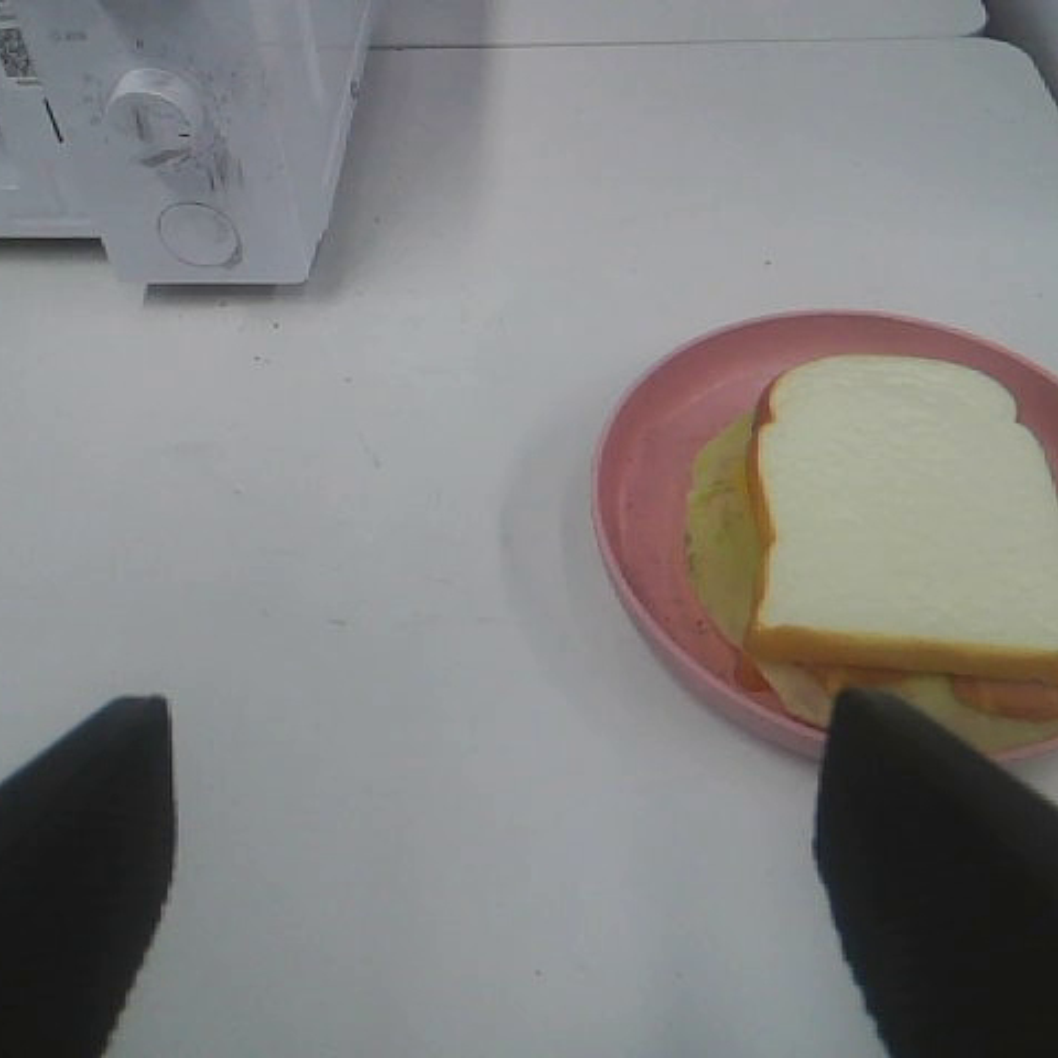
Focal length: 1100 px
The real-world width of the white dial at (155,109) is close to 0.033 meters.
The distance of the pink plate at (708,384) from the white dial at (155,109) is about 0.252 meters.
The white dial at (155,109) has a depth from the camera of 0.438 meters.
